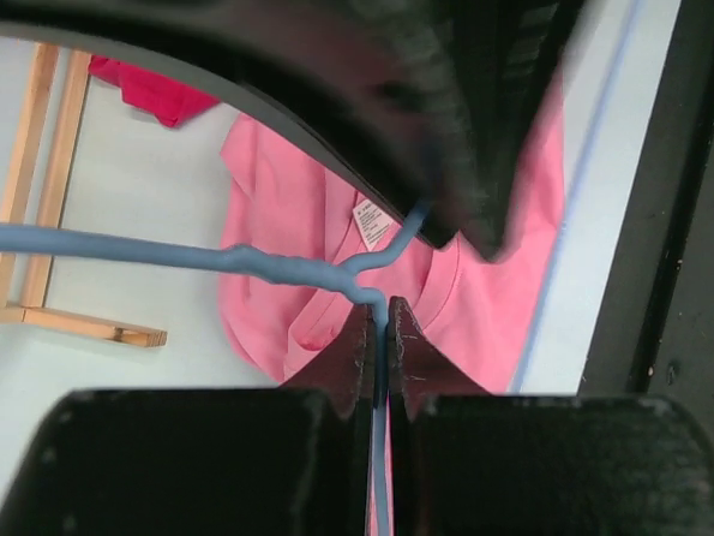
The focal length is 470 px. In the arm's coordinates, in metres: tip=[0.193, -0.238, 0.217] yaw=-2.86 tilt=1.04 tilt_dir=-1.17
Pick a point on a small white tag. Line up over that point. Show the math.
Small white tag: pixel (372, 220)
Going straight down, the gripper lands at: (437, 314)
Error right in the image ≈ -0.046 m
Error up in the image ≈ 0.068 m
Image right, in the arm's axes = (cos(yaw), sin(yaw)) = (cos(-2.86), sin(-2.86)) = (-0.961, -0.278)
Image up, in the arm's axes = (-sin(yaw), cos(yaw)) = (0.278, -0.961)
Move = error right × image right + error up × image up = -0.046 × (-0.961, -0.278) + 0.068 × (0.278, -0.961) = (0.063, -0.053) m
Goal = tip + move = (0.193, -0.238) + (0.063, -0.053) = (0.256, -0.291) m
Distance to move = √(0.063² + (-0.053)²) = 0.082 m
Lined up before moving (within 0.02 m)? 0.082 ≥ 0.02, so no
